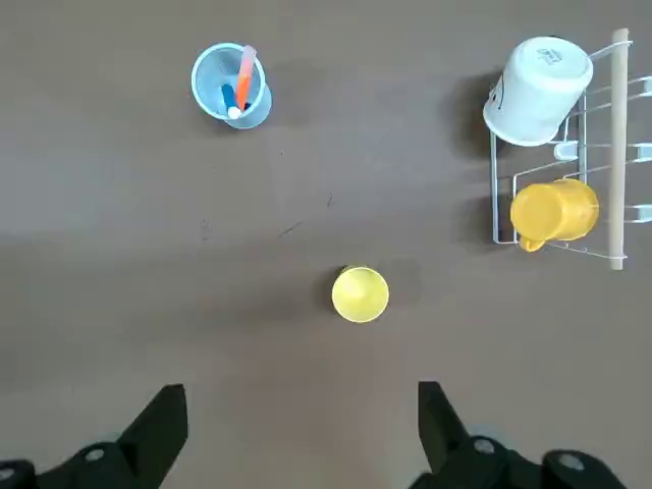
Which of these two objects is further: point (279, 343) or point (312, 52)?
point (279, 343)

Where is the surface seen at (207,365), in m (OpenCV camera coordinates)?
(-0.195, 0.193, 0.639)

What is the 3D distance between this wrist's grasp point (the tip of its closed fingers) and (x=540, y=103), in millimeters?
422

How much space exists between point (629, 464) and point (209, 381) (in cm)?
70.6

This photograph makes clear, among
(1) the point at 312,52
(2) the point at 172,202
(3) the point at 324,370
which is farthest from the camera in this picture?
(3) the point at 324,370

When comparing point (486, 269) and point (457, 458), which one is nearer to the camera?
point (457, 458)

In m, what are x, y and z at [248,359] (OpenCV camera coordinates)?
(-0.128, 0.182, 0.636)

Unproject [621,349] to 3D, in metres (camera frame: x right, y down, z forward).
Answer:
(0.468, 0.164, 0.621)

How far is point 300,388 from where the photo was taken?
2.108 feet

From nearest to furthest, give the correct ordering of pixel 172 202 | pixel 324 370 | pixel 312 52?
pixel 312 52
pixel 172 202
pixel 324 370

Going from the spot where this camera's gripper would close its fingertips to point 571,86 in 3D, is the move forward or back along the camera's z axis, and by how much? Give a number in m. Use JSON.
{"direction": "forward", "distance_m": 0.257}

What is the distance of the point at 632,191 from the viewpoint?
582 millimetres

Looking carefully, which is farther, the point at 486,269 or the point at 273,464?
the point at 273,464

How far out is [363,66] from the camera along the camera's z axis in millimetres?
562

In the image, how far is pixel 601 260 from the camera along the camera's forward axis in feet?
1.966

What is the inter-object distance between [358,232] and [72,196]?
17.30 inches

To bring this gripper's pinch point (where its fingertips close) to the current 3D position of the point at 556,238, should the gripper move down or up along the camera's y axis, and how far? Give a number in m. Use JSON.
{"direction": "up", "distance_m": 0.063}

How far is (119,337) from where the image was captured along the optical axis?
633 mm

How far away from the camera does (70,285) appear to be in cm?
62.1

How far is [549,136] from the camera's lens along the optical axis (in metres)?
0.475

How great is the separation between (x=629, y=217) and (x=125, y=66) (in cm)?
71.9

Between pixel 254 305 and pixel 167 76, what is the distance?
0.362 meters

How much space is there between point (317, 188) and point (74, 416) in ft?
1.823

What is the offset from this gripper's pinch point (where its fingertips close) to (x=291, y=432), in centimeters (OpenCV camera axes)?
(-5.1, 25.6, 49.9)

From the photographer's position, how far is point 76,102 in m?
0.576

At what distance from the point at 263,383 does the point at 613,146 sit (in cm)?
57.3

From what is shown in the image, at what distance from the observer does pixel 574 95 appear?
422 mm
